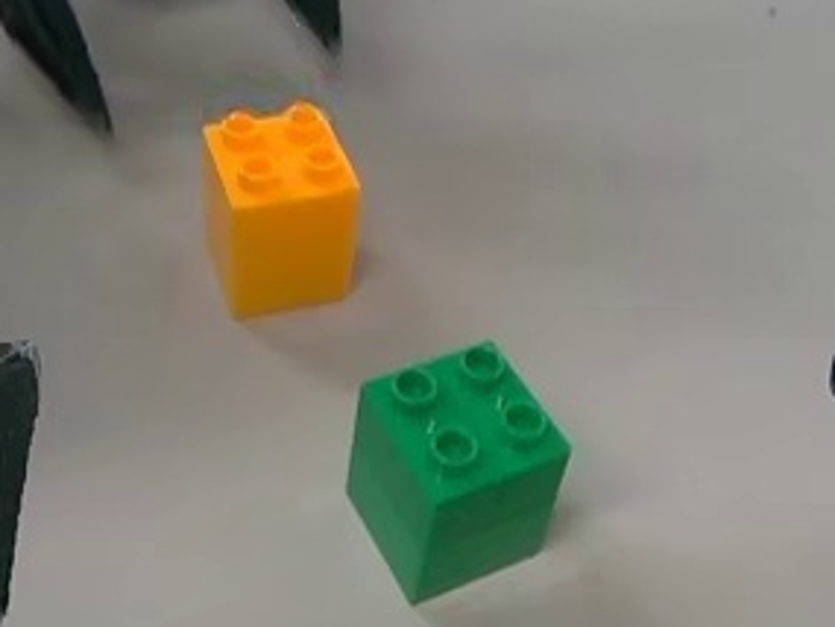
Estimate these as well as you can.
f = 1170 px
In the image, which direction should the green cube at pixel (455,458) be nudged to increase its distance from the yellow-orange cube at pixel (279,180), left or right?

Right.

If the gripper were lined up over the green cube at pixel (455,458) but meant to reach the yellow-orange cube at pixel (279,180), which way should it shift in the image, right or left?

Left.

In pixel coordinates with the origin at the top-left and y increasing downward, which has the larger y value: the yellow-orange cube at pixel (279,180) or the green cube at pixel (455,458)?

The green cube.

